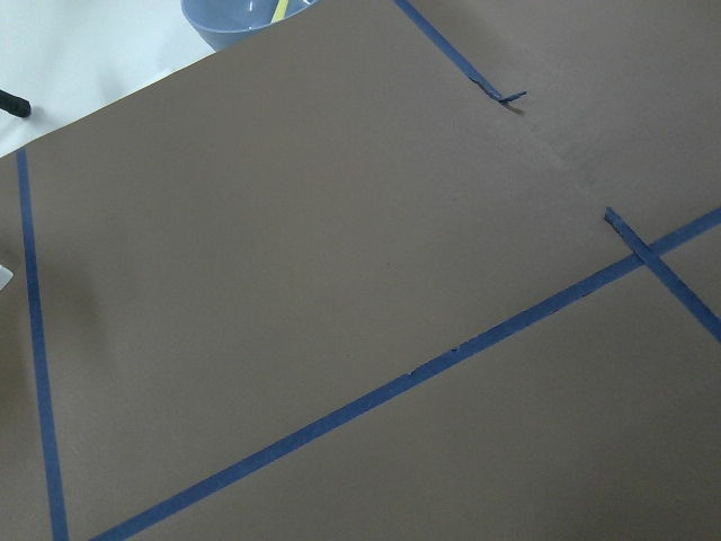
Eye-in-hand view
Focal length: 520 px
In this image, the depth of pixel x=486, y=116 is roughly 0.412 metres.
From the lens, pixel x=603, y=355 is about 0.304 metres away.
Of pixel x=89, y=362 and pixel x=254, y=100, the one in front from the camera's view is pixel x=89, y=362.
